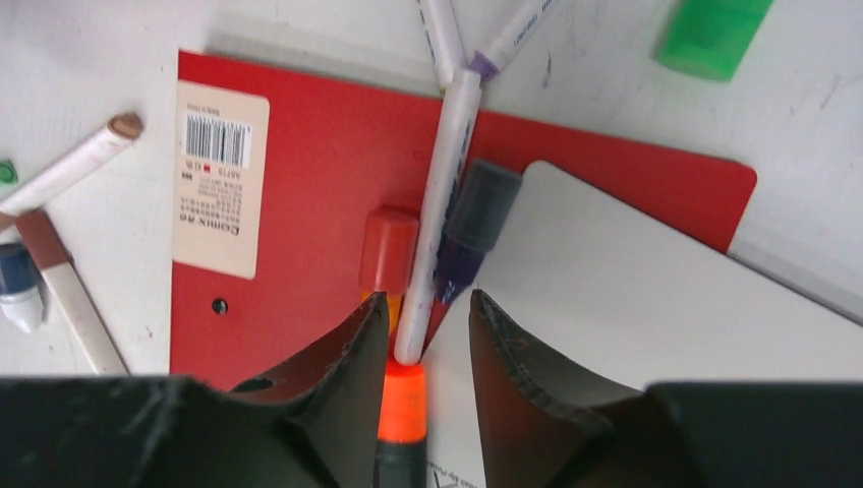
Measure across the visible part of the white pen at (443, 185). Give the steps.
Real size: about 12.1 cm
Edges: (407, 364), (468, 70)
Apparent size = sqrt((468 - 407)^2 + (364 - 70)^2) = 300 px
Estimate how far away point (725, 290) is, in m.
0.17
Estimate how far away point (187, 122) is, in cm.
18.3
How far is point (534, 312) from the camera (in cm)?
18.3
